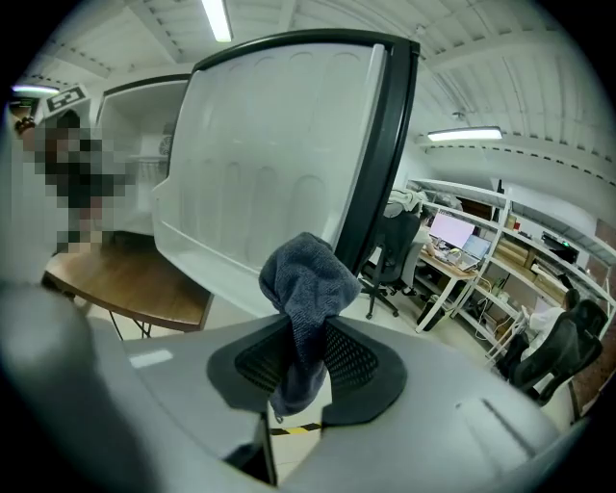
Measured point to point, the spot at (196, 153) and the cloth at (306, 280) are 11.3 inches apart.
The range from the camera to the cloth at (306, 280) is 3.4 inches.
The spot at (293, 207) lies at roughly 6.7 inches from the camera.
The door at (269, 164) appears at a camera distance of 6.4 inches.
